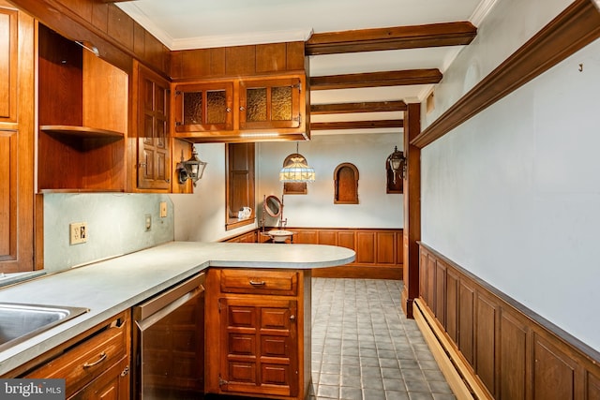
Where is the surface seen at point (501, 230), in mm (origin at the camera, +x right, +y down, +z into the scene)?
(1056, 162, 1753)

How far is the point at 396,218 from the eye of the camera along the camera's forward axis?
574 cm

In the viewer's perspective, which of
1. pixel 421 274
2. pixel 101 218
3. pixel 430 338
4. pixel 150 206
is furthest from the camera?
pixel 421 274

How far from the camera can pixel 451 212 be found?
2643 mm

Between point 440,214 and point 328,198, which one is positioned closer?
point 440,214

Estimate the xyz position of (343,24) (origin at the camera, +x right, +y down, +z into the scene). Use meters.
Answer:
(0.28, -1.13, 2.14)

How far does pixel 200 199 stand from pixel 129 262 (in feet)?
4.65

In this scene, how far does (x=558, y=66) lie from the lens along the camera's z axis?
1.26 meters

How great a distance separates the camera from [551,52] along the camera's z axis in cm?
126

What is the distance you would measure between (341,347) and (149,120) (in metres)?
2.48

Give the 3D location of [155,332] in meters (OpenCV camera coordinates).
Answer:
(-0.67, 0.61, 1.55)

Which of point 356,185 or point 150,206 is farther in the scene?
point 356,185

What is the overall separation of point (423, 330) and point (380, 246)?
2.41 metres

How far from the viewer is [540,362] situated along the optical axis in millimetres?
1407

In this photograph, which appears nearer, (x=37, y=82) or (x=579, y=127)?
(x=579, y=127)

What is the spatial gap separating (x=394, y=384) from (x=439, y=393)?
0.31 meters

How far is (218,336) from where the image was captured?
210 cm

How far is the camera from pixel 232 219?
4.53 m

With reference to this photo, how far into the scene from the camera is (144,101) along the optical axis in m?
2.14

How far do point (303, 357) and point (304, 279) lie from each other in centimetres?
47

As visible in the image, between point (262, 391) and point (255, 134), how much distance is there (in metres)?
1.71

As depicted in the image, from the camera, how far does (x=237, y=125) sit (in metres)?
2.37

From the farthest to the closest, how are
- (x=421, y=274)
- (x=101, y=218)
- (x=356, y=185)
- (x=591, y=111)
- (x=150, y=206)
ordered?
1. (x=356, y=185)
2. (x=421, y=274)
3. (x=150, y=206)
4. (x=101, y=218)
5. (x=591, y=111)
